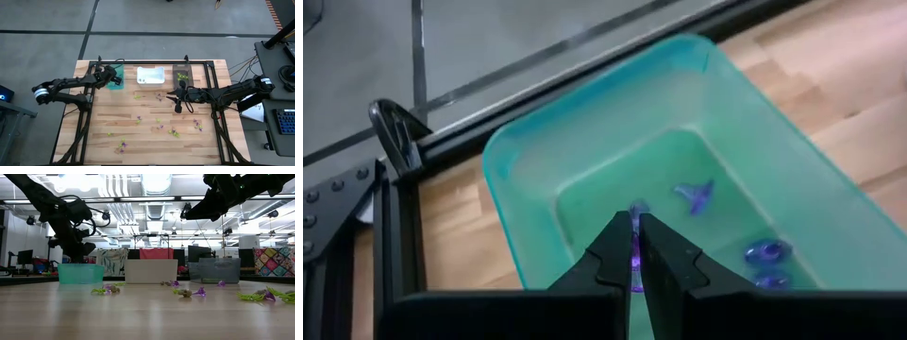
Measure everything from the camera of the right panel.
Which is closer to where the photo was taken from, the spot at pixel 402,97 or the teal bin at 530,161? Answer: Closer: the teal bin at 530,161
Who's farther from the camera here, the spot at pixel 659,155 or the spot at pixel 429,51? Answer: That's the spot at pixel 429,51.
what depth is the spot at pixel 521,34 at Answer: Approximately 157.5 centimetres.
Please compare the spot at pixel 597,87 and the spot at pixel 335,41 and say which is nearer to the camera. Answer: The spot at pixel 597,87 is nearer the lens.
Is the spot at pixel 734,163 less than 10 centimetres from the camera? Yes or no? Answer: No.
